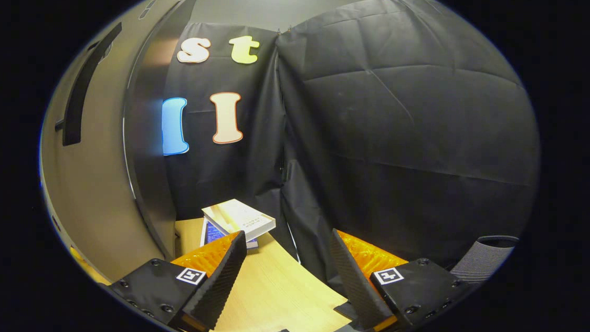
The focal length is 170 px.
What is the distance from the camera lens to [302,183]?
36.62 inches

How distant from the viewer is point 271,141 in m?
0.93

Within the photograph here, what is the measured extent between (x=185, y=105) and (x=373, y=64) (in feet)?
2.67

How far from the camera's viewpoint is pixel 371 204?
0.57m

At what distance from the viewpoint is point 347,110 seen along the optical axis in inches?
22.39

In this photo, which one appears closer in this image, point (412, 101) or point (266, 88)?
point (412, 101)

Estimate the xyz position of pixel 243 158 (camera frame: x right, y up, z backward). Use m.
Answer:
(-0.285, 0.047, -0.884)

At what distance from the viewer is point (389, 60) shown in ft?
1.26

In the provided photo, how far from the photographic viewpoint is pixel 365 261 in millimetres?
87

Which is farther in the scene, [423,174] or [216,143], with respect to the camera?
[216,143]

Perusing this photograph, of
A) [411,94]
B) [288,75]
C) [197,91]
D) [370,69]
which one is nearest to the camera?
[411,94]

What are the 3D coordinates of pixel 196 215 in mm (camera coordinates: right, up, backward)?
(-502, -287, -705)

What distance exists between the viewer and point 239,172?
34.44 inches

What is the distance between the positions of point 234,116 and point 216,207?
1.738ft

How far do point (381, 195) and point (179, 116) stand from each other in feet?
2.94

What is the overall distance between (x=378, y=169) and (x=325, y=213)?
16.53 inches

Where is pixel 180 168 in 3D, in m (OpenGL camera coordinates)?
(-0.523, -0.016, -0.633)

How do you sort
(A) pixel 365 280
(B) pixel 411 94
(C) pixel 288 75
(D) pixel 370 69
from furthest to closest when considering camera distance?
1. (C) pixel 288 75
2. (D) pixel 370 69
3. (B) pixel 411 94
4. (A) pixel 365 280

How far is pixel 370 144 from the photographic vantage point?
0.53 meters

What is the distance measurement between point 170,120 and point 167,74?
0.907ft

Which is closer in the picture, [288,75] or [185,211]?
[185,211]

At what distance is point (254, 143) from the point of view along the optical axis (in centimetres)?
91.0

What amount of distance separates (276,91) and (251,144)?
1.291 feet
